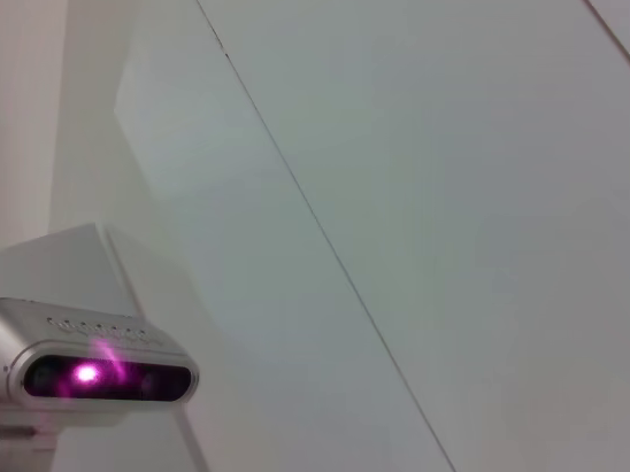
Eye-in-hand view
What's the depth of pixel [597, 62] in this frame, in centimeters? It's 43 centimeters away.
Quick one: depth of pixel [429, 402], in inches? I'd estimate 26 inches.
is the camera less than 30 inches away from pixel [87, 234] No
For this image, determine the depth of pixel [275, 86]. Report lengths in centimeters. I'd say 72 centimeters.
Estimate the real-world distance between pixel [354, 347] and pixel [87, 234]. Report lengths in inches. Somewhere around 37 inches.
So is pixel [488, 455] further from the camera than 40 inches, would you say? No
